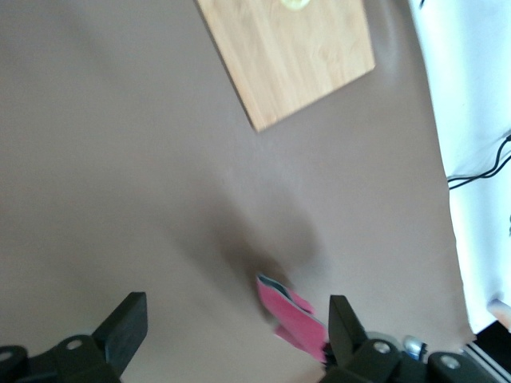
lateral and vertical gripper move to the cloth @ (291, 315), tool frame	Right by 7.0 cm; down by 19.3 cm.
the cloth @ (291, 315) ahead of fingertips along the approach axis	38.4 cm.
